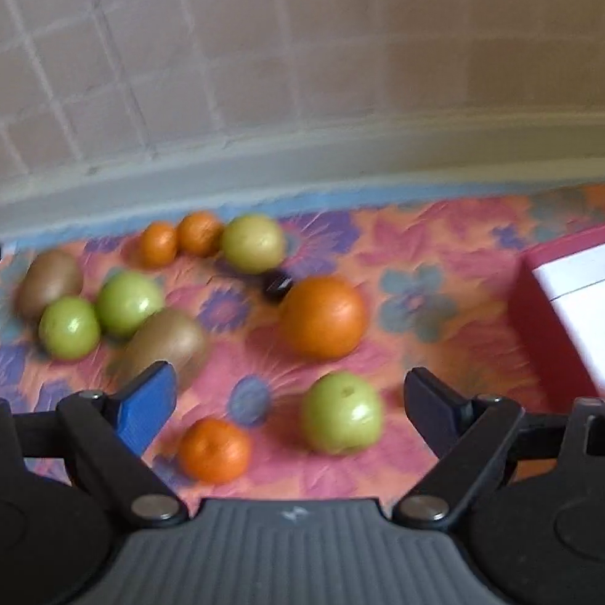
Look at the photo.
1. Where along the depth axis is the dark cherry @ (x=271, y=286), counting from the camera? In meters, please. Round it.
0.32 m
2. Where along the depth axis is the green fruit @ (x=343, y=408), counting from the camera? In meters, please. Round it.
0.23 m
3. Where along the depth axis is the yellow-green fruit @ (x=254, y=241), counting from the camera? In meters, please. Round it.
0.33 m
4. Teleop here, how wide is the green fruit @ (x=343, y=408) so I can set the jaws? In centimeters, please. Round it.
4 cm
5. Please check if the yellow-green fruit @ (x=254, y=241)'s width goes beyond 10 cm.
no
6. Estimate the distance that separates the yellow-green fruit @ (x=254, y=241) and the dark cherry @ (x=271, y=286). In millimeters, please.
35 mm
